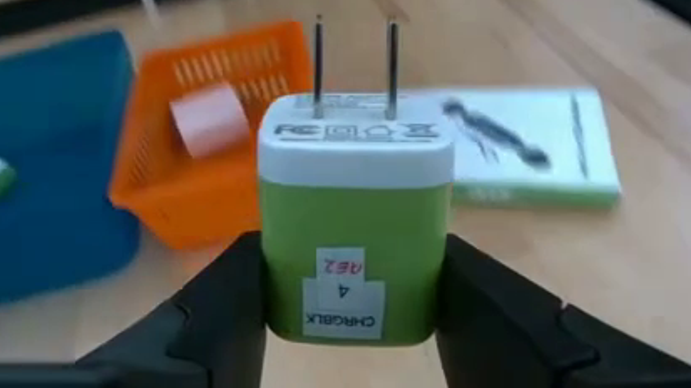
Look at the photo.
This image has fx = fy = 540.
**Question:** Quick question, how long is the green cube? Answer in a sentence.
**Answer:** It's about 4.4 cm long.

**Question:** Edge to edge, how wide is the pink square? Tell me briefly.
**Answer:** Best guess: 4.5 cm.

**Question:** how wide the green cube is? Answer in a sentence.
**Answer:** I'd estimate 3.0 cm.

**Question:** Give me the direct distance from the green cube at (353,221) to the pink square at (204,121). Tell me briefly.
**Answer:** Somewhere around 27.7 cm.

